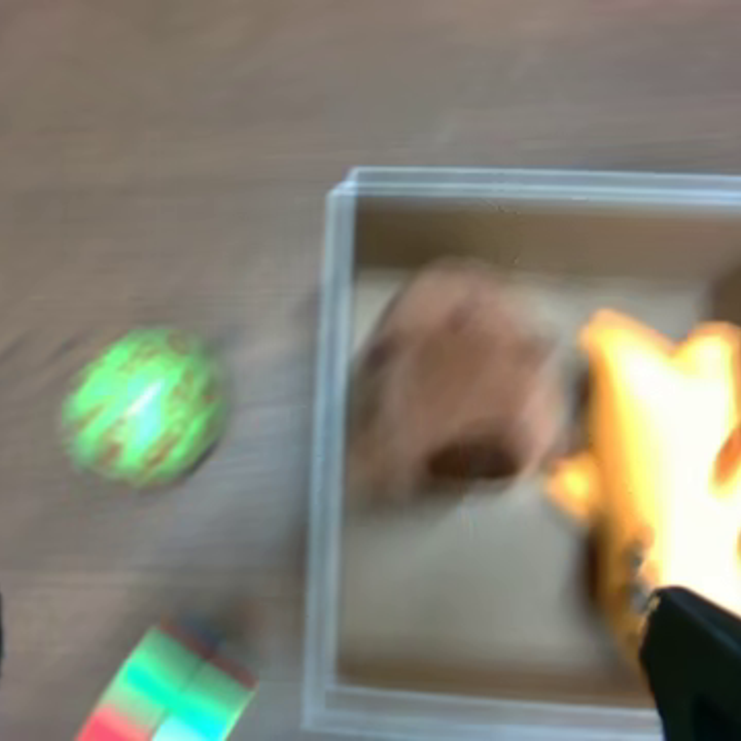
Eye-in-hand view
Q1. To shove the green ball toward the middle of the image, which side of it do you press on, right or left?
A1. left

Q2. Which way, left or right, should a helper shove the brown plush, as seen by the camera, so the gap between it and the gripper grows?
A2. right

Q3. Suppose the green ball gets towed away from the brown plush. Which side of the green ball is at the back, right or left?
A3. right

